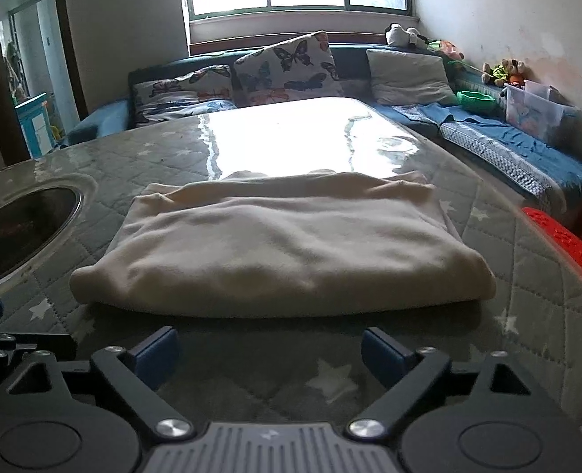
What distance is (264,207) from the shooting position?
0.26m

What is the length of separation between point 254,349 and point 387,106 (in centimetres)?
199.3

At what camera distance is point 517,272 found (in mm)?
212

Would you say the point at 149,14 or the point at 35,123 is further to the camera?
the point at 35,123

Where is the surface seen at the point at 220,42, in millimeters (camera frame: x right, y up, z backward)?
(-487, 1419, -2066)

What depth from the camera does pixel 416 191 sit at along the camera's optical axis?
263 millimetres

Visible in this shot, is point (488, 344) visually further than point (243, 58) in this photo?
No

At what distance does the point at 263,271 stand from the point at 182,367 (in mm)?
73

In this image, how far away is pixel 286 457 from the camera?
4.8 cm

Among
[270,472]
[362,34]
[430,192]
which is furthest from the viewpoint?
[362,34]

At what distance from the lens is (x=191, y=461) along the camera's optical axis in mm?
45

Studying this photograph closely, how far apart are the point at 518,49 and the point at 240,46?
1977 millimetres

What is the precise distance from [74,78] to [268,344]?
94.81 inches

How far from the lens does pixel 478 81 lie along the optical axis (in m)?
1.85

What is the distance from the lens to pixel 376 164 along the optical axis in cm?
36.8

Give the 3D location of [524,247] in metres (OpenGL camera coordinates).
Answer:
(0.205, -0.007, -0.236)

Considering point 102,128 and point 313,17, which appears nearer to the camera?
point 102,128

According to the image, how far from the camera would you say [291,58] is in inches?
71.09

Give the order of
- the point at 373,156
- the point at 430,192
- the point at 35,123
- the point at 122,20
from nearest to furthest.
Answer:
1. the point at 430,192
2. the point at 373,156
3. the point at 122,20
4. the point at 35,123

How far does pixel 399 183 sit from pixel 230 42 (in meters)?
2.34

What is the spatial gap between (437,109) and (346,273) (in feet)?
6.28

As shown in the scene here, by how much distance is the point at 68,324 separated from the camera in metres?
0.19

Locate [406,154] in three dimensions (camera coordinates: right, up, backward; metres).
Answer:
(0.147, 0.105, -0.392)
